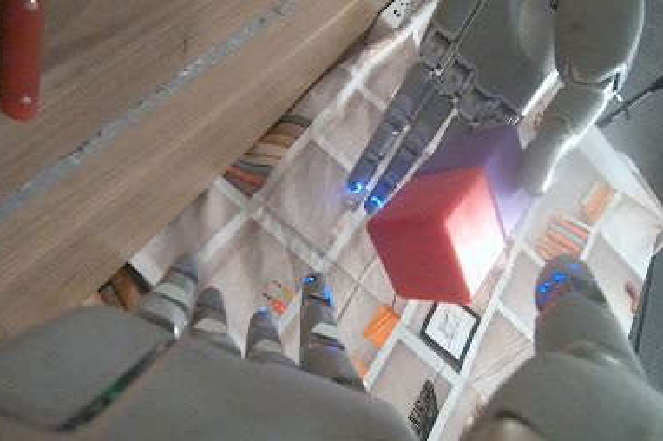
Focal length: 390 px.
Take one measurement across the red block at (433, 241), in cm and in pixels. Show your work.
Physical size ~ 5.3 cm
Edges: (381, 257), (499, 223)
Apparent size = sqrt((499 - 381)**2 + (257 - 223)**2) = 123 px
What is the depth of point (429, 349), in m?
0.659
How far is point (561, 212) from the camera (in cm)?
85.1
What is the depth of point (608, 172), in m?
0.921
